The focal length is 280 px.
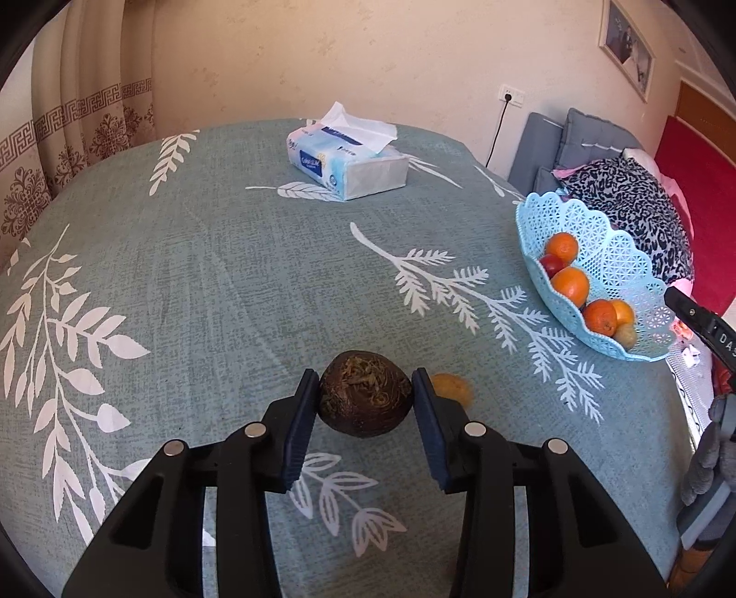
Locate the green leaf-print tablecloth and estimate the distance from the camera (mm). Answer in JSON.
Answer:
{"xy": [206, 284], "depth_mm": 181}

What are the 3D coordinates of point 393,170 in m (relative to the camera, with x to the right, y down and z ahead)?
(0.032, -0.146, 0.286)

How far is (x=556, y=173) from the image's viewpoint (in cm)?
110.3

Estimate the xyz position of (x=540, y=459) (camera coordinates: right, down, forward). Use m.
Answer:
(0.050, 0.044, 0.060)

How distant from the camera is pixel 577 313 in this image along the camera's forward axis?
15.3 cm

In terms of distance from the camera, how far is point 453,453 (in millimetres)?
68

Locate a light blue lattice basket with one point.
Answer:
(616, 257)

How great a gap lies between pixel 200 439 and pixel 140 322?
0.097 metres

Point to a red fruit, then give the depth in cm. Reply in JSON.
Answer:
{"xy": [550, 266], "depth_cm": 22.9}

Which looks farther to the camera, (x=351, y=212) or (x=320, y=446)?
(x=351, y=212)

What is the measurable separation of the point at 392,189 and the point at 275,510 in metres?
0.311

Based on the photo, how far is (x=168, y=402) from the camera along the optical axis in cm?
12.4

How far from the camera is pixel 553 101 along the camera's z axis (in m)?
1.012

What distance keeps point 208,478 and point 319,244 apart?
0.192m

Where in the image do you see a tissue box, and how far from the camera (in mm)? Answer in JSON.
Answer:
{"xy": [347, 161], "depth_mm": 244}

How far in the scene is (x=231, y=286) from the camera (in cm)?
18.4

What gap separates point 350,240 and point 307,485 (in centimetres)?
18.5

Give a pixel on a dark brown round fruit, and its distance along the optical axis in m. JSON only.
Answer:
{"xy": [366, 399], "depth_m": 0.103}

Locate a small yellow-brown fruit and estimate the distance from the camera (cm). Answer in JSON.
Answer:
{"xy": [453, 389], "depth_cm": 13.5}

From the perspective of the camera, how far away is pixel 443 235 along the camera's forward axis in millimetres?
264

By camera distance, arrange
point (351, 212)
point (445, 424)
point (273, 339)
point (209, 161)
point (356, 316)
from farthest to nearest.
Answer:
point (209, 161) > point (351, 212) > point (356, 316) > point (273, 339) > point (445, 424)

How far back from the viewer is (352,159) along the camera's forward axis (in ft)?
0.805

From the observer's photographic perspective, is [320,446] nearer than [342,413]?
No
